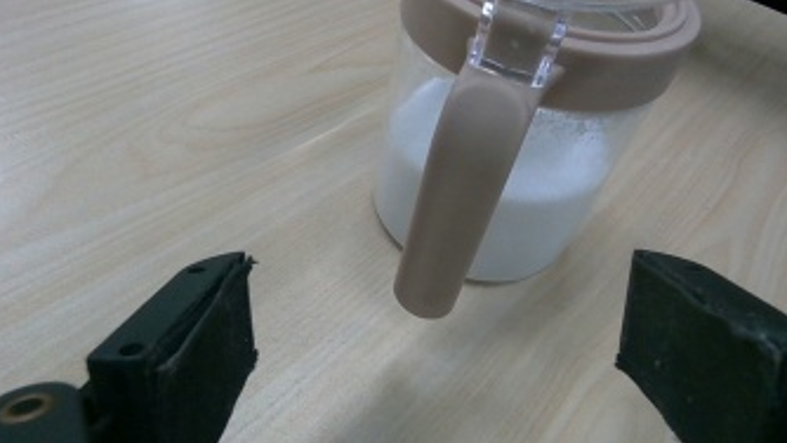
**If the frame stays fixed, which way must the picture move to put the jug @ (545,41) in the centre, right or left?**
Left

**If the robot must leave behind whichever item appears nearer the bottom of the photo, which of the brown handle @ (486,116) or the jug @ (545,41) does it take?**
The jug

